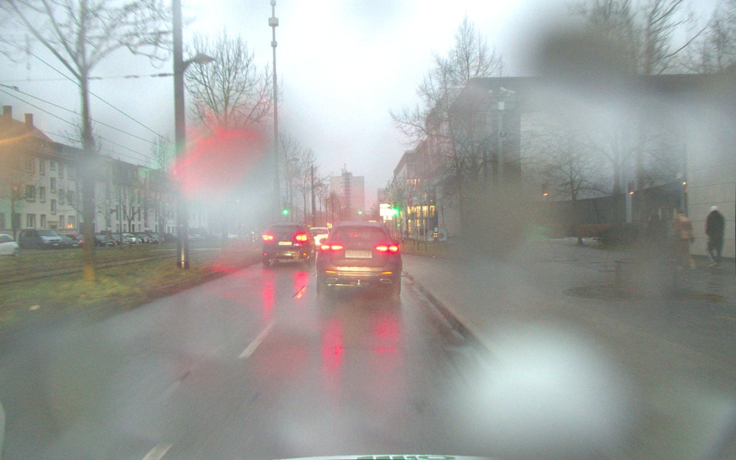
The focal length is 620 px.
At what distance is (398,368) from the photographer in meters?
12.6

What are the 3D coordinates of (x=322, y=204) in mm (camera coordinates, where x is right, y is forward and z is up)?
(-1061, 12704, 423)

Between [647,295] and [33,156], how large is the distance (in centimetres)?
7488

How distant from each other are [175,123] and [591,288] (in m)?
12.6

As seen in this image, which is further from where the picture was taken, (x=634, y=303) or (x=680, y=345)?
(x=634, y=303)

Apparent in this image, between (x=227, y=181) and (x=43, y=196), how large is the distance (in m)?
58.3

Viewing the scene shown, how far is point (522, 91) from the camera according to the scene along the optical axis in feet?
103

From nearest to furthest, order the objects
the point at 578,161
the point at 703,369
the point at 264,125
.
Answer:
the point at 703,369
the point at 264,125
the point at 578,161

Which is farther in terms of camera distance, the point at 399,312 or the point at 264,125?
the point at 264,125

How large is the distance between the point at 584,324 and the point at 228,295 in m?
7.84

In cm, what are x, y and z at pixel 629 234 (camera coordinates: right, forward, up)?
(1296, 3137, -38)

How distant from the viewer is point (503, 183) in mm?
28359

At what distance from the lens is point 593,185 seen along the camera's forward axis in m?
36.1

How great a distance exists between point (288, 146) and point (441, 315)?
136 feet

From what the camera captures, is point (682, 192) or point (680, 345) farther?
point (682, 192)

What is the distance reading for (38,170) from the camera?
237 ft

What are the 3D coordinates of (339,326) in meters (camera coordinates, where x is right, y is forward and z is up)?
(-0.70, 12.59, -1.95)

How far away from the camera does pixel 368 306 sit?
1264cm

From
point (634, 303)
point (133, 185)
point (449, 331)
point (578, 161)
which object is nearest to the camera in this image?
point (634, 303)

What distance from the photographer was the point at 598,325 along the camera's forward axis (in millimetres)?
9250

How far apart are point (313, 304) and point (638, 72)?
27.4ft

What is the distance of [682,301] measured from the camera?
1112 centimetres

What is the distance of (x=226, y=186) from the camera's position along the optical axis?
2612cm
